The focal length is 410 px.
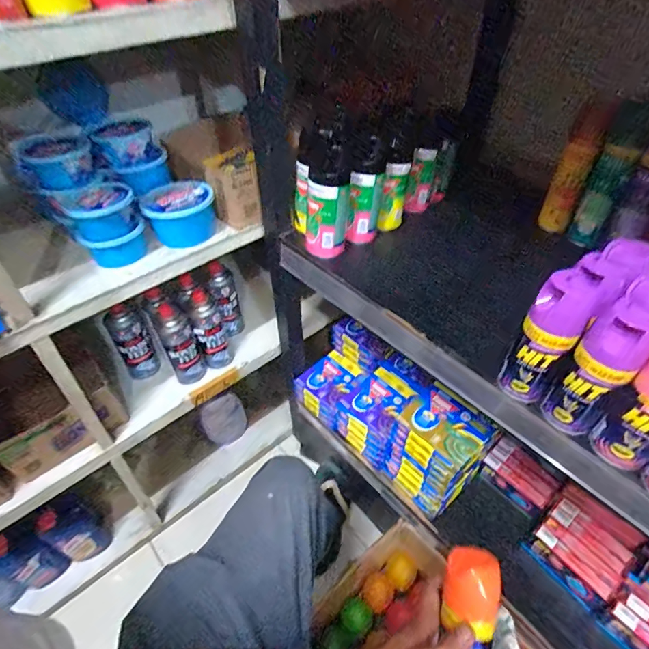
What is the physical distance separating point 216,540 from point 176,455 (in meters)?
0.647

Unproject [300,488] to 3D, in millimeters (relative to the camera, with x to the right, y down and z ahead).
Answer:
(-36, 241, 601)

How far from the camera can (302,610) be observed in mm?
514

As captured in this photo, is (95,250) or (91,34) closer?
(91,34)

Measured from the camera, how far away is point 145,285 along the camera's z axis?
646 mm

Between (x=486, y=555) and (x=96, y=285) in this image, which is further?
(x=96, y=285)

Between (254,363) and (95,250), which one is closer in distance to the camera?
(95,250)

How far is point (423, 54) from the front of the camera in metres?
0.668

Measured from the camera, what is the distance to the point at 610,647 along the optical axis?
65.5cm

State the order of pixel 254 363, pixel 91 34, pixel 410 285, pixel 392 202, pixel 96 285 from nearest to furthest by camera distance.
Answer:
pixel 91 34 → pixel 96 285 → pixel 392 202 → pixel 410 285 → pixel 254 363

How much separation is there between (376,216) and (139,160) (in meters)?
0.419

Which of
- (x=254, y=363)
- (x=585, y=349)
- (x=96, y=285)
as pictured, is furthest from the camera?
(x=254, y=363)

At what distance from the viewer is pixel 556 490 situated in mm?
786

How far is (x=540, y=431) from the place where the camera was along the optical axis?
81.4 centimetres

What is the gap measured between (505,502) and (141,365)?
0.806 meters

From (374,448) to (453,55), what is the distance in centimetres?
73.1

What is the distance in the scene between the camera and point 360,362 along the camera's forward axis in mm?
969

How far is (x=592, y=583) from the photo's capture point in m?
0.684

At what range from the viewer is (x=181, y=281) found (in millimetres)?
829

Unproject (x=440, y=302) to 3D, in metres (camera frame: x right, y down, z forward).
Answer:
(0.234, -0.045, 0.827)

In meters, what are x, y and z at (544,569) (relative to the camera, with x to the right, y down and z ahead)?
(0.393, 0.438, 0.732)

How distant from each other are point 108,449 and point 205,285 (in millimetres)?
367

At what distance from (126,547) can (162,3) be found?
109.3cm
